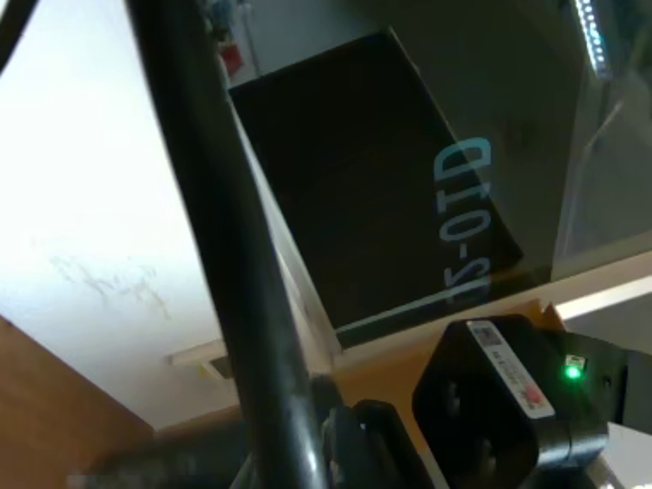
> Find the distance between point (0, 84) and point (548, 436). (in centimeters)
54.3
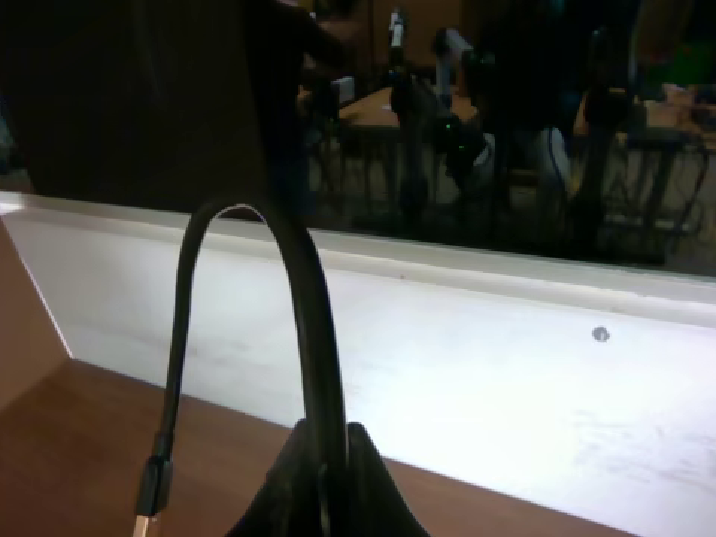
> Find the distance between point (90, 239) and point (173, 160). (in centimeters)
22.6
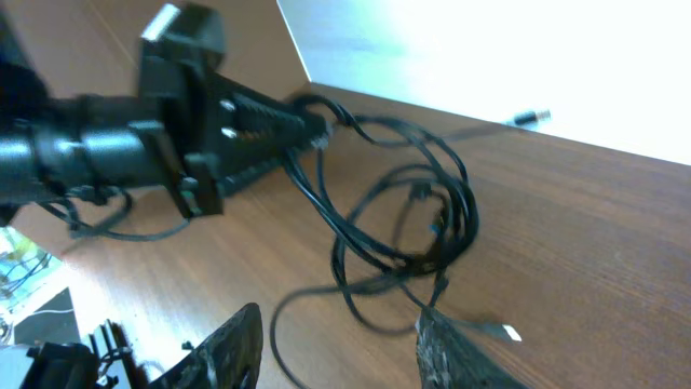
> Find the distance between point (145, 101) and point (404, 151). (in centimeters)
58.8
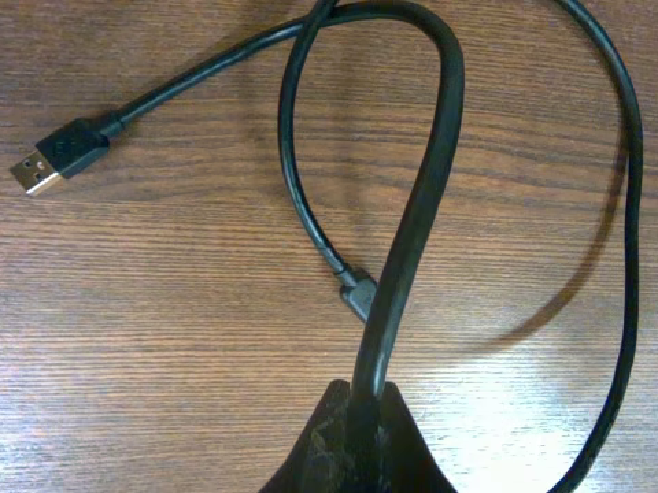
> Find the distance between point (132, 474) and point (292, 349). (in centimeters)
8.7
